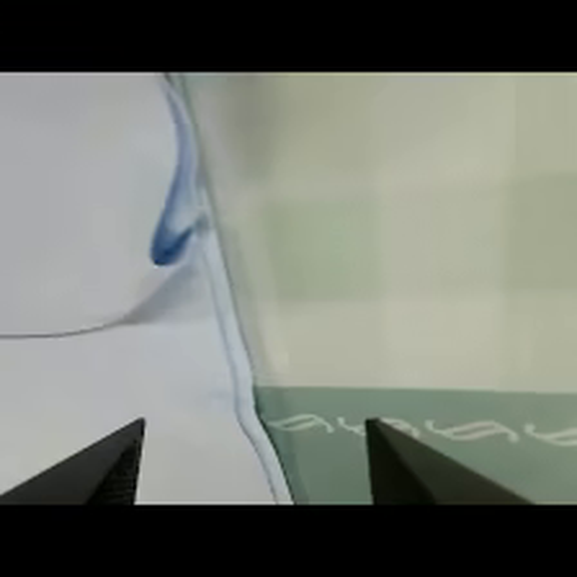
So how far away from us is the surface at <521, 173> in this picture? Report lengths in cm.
18.3cm
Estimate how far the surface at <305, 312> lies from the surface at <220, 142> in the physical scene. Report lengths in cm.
7.4cm
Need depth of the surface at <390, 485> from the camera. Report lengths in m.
0.173m
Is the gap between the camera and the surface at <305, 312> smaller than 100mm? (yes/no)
no
